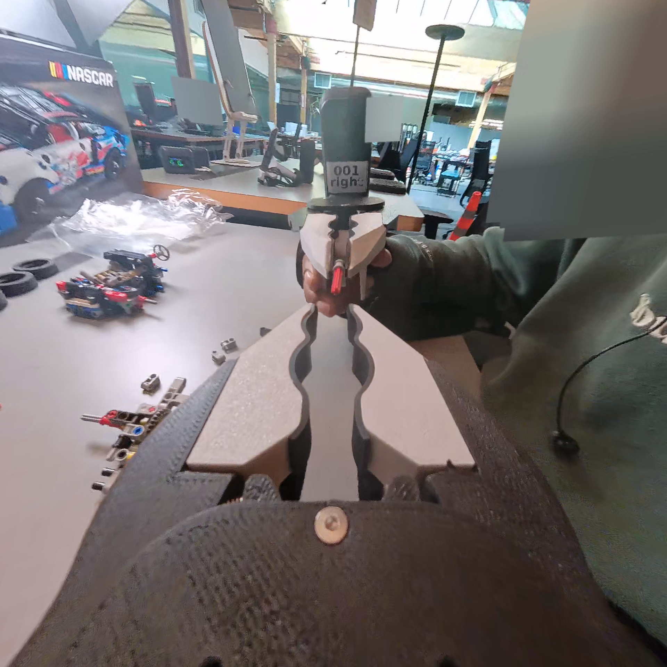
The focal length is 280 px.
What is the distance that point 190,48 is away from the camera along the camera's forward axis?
13.471ft

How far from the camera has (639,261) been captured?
201 millimetres

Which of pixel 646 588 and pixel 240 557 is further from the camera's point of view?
pixel 646 588

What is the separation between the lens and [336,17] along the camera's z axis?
4.43 m

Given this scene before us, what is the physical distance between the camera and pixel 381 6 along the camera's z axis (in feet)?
13.80

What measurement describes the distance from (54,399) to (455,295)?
0.44 m

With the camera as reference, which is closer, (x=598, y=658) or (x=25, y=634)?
(x=598, y=658)

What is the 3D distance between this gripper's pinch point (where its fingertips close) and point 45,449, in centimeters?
22.8

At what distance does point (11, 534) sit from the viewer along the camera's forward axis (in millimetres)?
157

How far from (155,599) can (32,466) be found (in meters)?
0.23

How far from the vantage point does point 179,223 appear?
527 mm

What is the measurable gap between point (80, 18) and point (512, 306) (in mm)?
830

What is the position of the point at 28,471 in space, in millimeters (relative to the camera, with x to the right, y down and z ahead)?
(-200, 91, 184)

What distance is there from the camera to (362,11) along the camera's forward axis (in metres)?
2.13

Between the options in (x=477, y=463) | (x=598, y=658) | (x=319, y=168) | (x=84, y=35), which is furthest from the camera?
(x=319, y=168)

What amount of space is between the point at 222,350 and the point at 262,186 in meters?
0.62

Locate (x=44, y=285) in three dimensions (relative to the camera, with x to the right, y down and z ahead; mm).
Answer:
(-378, -63, 367)

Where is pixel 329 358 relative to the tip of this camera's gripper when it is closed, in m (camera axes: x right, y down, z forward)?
(-0.005, 0.042, 0.154)

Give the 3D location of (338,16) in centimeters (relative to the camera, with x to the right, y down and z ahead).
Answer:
(7.9, -499.4, 441.3)

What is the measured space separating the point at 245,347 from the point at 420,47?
621.9 centimetres

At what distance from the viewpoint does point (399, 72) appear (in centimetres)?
476.7

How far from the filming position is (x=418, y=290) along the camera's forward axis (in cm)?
36.5

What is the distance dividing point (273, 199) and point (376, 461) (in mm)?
676

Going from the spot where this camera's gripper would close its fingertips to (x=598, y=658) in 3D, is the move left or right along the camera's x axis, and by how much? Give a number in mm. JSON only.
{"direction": "right", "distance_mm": 36}

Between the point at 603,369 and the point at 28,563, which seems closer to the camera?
the point at 28,563

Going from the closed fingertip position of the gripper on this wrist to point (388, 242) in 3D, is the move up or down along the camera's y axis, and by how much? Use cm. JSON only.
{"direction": "up", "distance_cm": 9.0}

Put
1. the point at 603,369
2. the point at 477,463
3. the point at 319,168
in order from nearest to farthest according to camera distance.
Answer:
1. the point at 477,463
2. the point at 603,369
3. the point at 319,168
